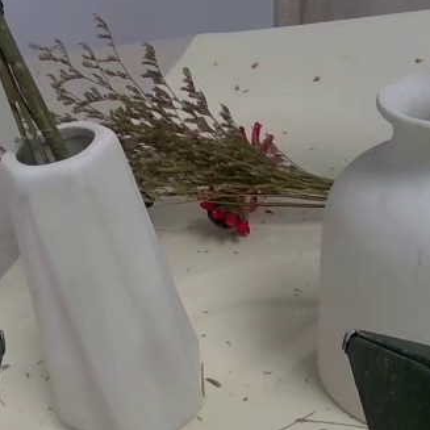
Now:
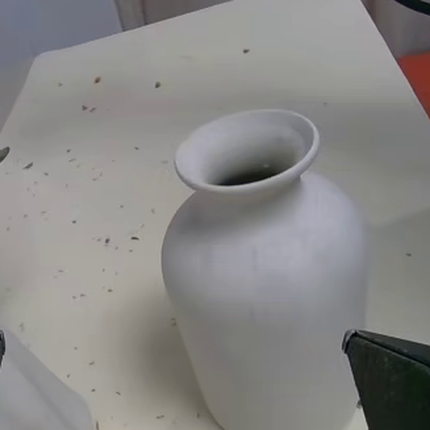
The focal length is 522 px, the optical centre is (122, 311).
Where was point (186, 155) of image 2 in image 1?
[389, 95]
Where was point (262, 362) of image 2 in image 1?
[408, 321]
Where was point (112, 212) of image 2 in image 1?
hidden
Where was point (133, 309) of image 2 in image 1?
[256, 273]
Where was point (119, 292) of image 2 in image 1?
[244, 255]
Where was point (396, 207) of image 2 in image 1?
out of view
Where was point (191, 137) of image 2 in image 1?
[393, 84]
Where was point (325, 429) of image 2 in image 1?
out of view
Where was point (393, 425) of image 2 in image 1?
on the gripper
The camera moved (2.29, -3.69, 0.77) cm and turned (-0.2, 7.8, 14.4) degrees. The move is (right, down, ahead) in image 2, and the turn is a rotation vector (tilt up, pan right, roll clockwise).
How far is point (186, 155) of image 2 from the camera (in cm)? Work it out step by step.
In image 1: (389, 95)
Lens distortion: too large to triangulate
Estimated depth ≈ 17.2 cm
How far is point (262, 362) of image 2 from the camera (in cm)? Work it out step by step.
In image 1: (408, 321)
Lens distortion: small
Without the rotation = (408, 321) rotated by (0.2, -7.8, -14.4) degrees = (316, 260)
Shift in y = 260 − 362 = -102 px
Pixels from centre = 260 − 311 = -51 px
Depth = (focal length × move down − pixels from centre × move ahead) ÷ shift = (522 × (-3.69) − (-51) × 0.77) ÷ (-102) = (-1926.18 − (-39.27)) ÷ (-102) = -1886.91 ÷ (-102) = 18.5 cm
